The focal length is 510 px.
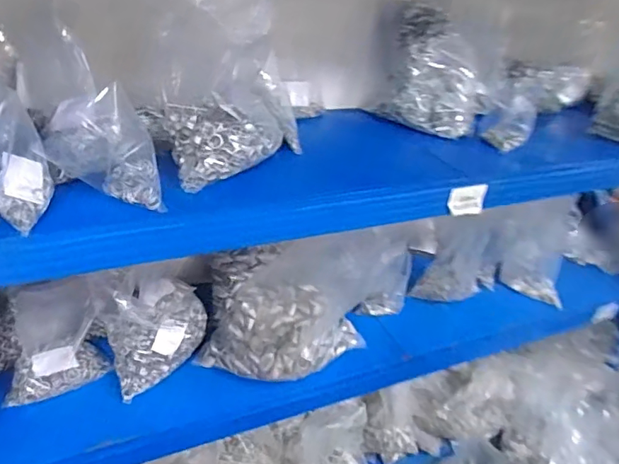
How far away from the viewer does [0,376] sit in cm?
93.8

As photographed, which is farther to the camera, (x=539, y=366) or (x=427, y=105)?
(x=539, y=366)

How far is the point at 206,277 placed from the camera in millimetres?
1229

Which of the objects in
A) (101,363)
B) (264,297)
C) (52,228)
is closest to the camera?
(52,228)

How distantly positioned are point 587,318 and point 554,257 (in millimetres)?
192

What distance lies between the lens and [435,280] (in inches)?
54.64

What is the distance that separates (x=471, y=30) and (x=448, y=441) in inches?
45.23

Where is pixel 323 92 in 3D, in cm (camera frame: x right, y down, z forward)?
(3.0, -31.2, 114.0)

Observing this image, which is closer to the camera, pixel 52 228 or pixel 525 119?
pixel 52 228

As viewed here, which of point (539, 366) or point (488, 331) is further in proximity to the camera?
point (539, 366)

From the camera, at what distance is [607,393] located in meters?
1.918

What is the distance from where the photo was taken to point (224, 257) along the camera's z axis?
114.9cm

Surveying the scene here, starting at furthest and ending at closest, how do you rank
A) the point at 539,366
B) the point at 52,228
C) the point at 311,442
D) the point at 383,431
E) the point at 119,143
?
1. the point at 539,366
2. the point at 383,431
3. the point at 311,442
4. the point at 119,143
5. the point at 52,228

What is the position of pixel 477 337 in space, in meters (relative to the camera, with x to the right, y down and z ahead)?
(0.459, 0.288, 1.432)

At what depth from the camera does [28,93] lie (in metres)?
0.813

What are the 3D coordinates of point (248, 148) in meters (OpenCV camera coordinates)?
(-0.097, -0.133, 0.802)

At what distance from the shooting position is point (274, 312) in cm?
107.2

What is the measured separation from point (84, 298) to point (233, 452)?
545mm

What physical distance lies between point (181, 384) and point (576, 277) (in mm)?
1340

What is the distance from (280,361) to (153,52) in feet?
2.036

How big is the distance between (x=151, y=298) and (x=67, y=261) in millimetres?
356

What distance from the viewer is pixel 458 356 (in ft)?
4.583

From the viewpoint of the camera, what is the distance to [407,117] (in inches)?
45.13
